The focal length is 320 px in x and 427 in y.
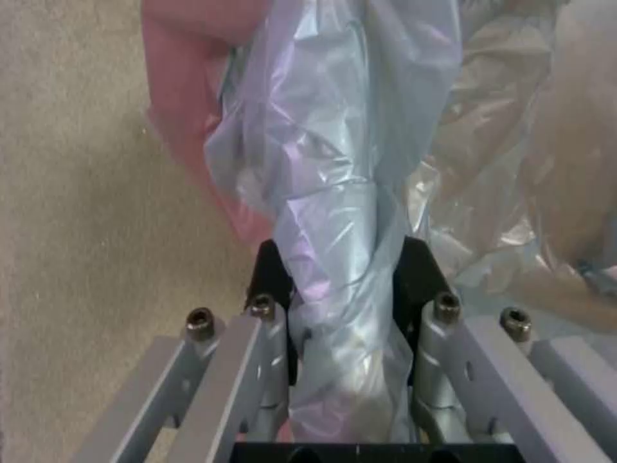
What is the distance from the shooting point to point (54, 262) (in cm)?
30.5

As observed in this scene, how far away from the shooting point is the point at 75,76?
32.4cm

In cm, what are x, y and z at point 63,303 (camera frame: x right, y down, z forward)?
(-23.4, 5.1, 30.1)

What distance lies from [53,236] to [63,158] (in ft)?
0.19

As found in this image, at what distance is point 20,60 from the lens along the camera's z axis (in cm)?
31.8

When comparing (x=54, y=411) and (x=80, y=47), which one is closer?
(x=54, y=411)

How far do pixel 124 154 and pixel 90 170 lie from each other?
0.03 metres

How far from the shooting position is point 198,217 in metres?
0.33

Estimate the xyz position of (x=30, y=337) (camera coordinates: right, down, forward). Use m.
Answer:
(-0.258, 0.074, 0.292)

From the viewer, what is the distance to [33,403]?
0.28 m

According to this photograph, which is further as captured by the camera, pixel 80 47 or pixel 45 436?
pixel 80 47

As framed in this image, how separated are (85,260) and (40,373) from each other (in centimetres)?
8.4

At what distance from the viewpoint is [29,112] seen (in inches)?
12.43

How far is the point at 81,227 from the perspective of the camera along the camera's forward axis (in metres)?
0.31

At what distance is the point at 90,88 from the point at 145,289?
0.17m

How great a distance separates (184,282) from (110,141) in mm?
134

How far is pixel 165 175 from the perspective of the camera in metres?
0.33

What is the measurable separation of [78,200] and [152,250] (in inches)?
3.21

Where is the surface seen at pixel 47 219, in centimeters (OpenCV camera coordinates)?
(-25.6, -0.9, 30.9)

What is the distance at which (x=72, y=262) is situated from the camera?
0.31 metres
